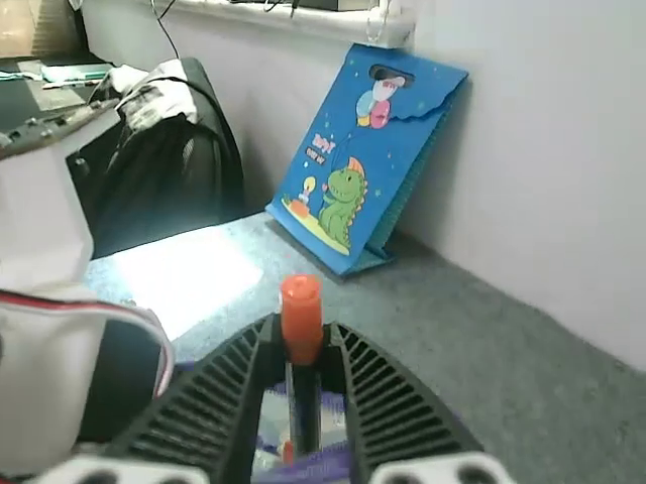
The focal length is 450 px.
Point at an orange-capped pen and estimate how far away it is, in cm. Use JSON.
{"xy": [300, 321], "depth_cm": 11.9}
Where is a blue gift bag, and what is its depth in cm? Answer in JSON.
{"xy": [368, 160], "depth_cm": 54.6}
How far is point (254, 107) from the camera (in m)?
0.884
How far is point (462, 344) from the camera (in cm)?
44.6
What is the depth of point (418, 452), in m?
0.079
